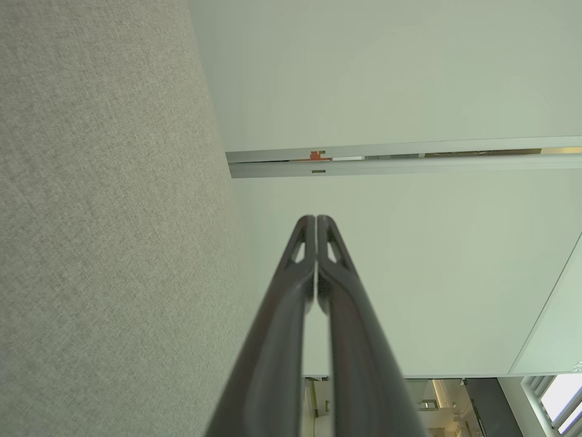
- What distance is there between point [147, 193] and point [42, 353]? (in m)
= 0.120
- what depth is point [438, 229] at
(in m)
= 0.816
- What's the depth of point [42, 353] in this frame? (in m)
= 0.155
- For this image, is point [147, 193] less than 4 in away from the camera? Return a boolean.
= false
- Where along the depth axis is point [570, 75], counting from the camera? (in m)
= 0.559
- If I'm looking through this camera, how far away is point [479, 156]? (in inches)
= 27.4
